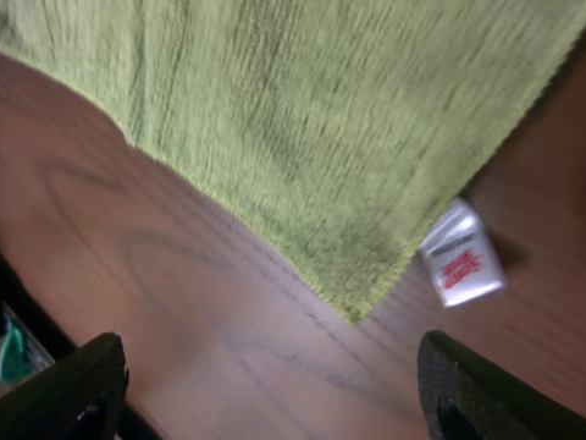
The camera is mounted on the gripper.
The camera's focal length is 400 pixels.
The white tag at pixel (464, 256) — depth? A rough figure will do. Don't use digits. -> Thirteen centimetres
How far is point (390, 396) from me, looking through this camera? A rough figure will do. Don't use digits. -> Seventeen centimetres
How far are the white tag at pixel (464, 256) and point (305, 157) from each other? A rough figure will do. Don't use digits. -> Seven centimetres
